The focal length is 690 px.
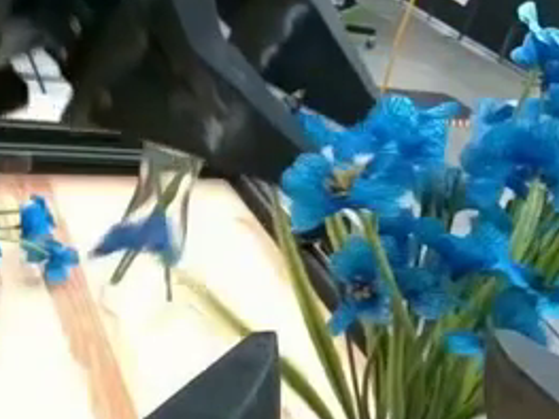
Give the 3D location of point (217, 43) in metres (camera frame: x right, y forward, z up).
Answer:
(-0.017, 0.203, 0.048)

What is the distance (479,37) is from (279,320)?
6.219m

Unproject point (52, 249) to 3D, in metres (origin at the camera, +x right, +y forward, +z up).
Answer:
(-0.174, 0.537, -0.032)

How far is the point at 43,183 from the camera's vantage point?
2.142 ft

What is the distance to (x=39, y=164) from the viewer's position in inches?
26.28

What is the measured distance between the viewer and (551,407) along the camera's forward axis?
3.00 inches

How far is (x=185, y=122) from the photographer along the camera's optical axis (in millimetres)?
213

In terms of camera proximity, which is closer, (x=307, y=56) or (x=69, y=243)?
(x=307, y=56)

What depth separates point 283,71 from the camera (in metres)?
0.270

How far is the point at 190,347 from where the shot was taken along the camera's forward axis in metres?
0.510

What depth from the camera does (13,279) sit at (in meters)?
0.520

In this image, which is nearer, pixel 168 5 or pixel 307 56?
pixel 168 5

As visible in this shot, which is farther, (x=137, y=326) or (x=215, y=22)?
(x=137, y=326)

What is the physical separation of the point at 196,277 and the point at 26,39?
1.395ft

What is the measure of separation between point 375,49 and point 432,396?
5.277 m

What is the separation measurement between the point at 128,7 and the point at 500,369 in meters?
0.139

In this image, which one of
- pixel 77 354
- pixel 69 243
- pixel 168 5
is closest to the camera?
pixel 168 5

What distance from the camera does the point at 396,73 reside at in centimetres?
500.2

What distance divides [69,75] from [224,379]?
142mm

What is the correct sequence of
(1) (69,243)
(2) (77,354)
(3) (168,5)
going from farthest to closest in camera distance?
(1) (69,243) → (2) (77,354) → (3) (168,5)

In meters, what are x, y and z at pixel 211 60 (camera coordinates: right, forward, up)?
(-0.019, 0.199, 0.042)

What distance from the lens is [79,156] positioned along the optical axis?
685mm

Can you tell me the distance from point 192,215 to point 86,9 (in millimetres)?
496
